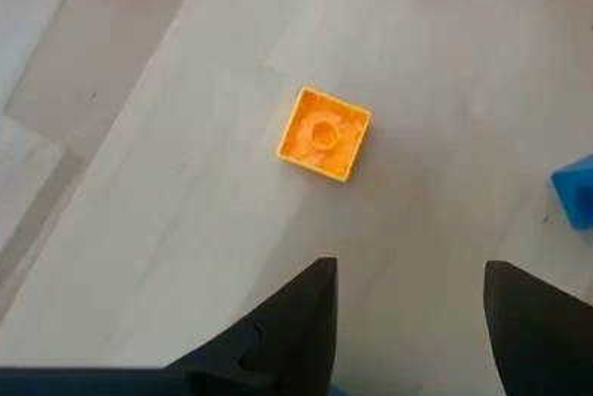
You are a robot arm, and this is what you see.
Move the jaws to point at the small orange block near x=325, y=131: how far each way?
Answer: Along its own axes, the gripper should go toward the small orange block near x=325, y=131 by 2.3 cm left and 1.0 cm up.
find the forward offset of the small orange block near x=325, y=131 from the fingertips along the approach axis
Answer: The axial distance from the jaws to the small orange block near x=325, y=131 is 11.4 cm.
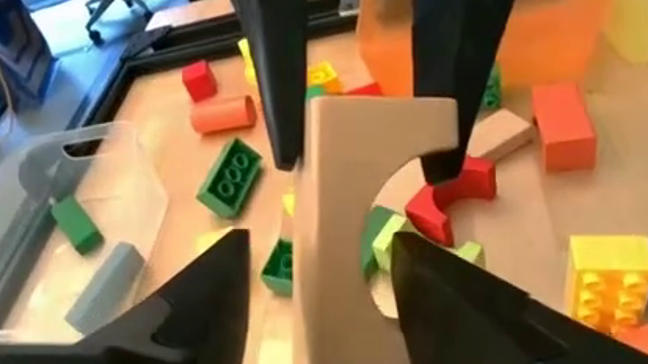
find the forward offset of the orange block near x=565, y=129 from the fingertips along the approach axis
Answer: The axial distance from the jaws to the orange block near x=565, y=129 is 22.9 cm.
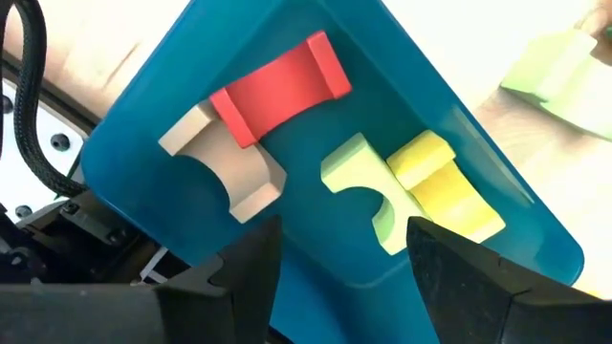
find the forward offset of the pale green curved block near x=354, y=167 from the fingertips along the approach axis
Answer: The axial distance from the jaws to the pale green curved block near x=354, y=167 is 4.9 cm.
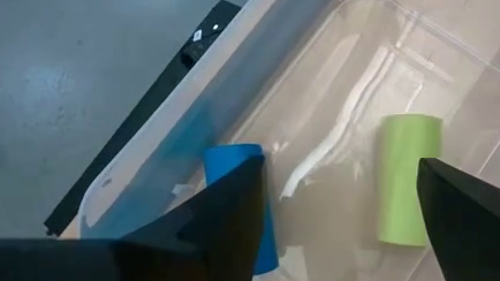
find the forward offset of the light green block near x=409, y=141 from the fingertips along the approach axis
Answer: The axial distance from the jaws to the light green block near x=409, y=141 is 8.0 cm.
